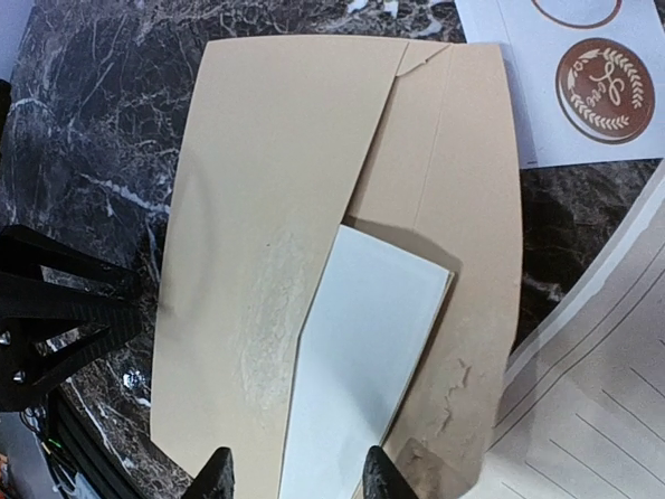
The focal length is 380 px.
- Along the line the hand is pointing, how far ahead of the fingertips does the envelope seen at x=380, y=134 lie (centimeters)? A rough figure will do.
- Approximately 6 cm
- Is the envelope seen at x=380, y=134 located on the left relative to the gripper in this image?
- No
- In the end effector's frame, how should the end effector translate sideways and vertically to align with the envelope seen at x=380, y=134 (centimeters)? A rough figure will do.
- Right: 3 cm, then up: 8 cm
